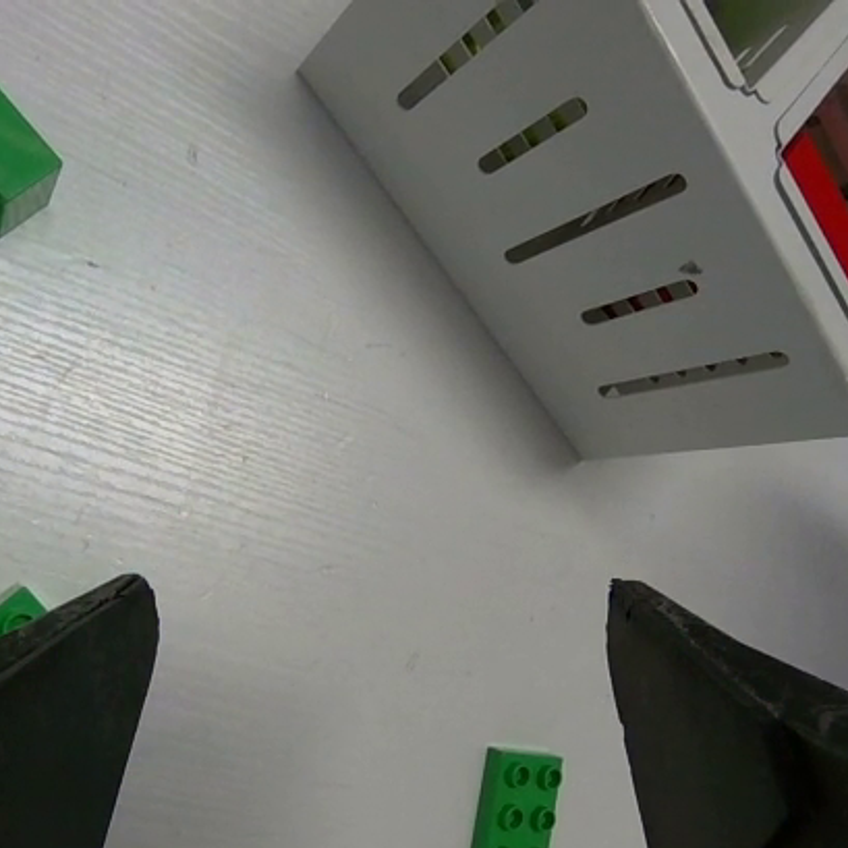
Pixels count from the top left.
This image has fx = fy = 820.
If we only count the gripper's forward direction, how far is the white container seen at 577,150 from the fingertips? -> approx. 14.6 cm
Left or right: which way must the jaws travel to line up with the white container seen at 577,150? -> right
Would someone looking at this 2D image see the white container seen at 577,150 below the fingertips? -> no
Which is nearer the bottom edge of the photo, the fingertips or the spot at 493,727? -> the spot at 493,727
